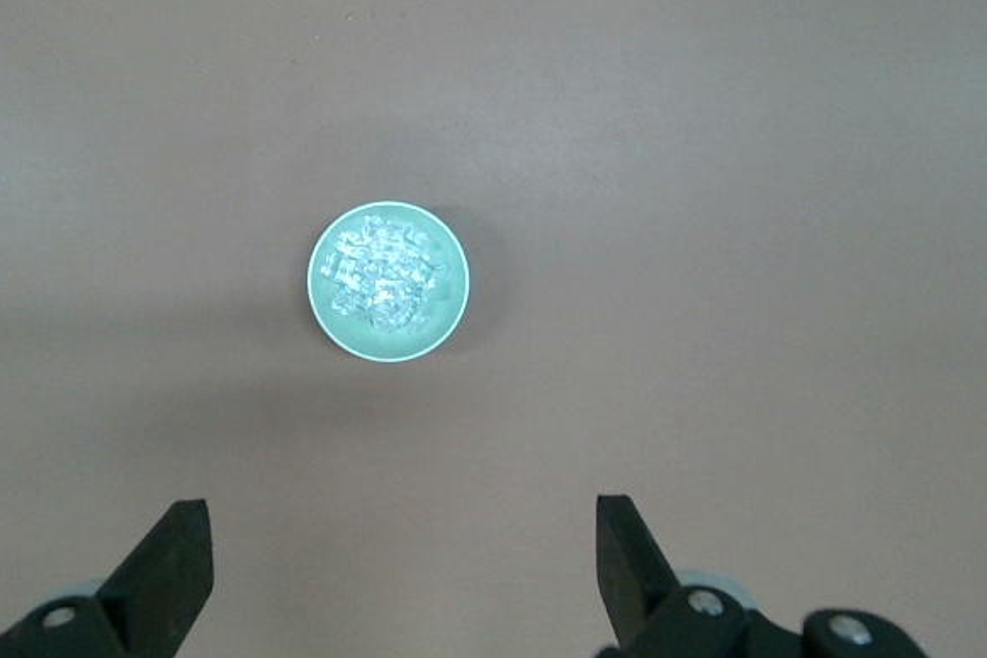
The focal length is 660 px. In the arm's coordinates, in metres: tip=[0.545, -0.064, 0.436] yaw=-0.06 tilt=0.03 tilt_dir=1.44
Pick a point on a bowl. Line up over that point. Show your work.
Bowl: at (440, 308)
Spot straight below the gripper: (429, 298)
Error right in the picture ≈ 0.010 m
Error up in the picture ≈ -0.009 m
Picture right, in the arm's axes = (cos(yaw), sin(yaw)) = (cos(-0.06), sin(-0.06)) = (0.998, -0.060)
Picture up, in the arm's axes = (-sin(yaw), cos(yaw)) = (0.060, 0.998)
Move = error right × picture right + error up × picture up = 0.010 × (0.998, -0.060) + (-0.009) × (0.060, 0.998) = (0.009, -0.010) m
New position = tip + move = (0.545, -0.064) + (0.009, -0.010) = (0.554, -0.074) m
Length of the move = √(0.009² + (-0.010)²) = 0.013 m
Lined up before the move (within 0.02 m)? 0.013 < 0.02, so yes
